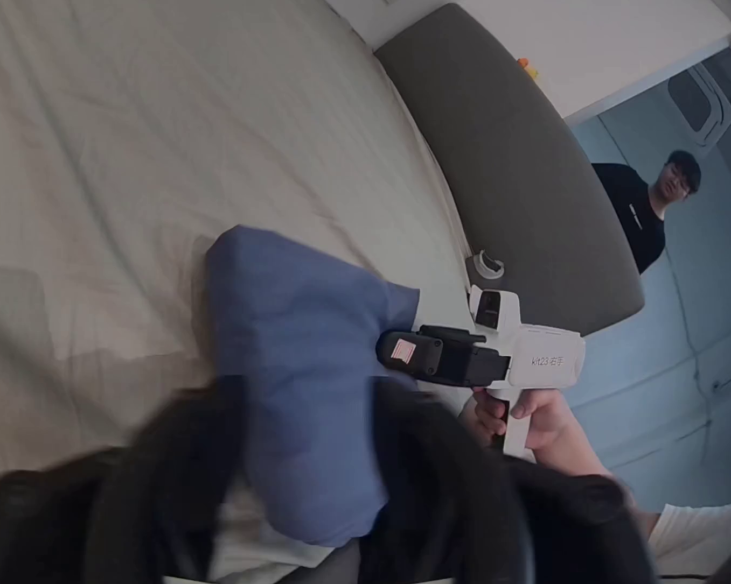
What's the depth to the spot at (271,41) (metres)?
Somewhere near 0.310 metres.
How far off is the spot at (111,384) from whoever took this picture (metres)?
The spot at (111,384) sits about 0.092 metres away.
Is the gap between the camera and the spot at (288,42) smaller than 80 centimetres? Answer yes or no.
yes
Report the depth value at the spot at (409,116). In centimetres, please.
The depth is 101.0 centimetres.
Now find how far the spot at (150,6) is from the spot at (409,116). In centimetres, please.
They're about 101.9 centimetres apart.
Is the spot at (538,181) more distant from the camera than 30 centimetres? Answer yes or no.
yes
